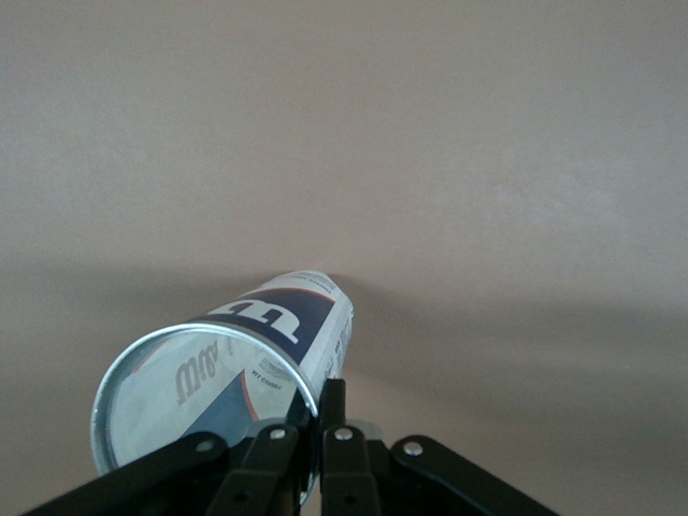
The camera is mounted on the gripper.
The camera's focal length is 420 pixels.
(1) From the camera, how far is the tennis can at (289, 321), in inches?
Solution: 6.5 inches
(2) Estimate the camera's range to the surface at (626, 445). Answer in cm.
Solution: 35.8 centimeters
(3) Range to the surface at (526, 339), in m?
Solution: 0.351 meters
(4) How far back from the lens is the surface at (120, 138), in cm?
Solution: 33.8 centimeters
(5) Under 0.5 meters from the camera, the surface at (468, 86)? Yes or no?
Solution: yes
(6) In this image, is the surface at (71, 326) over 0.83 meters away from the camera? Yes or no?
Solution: no
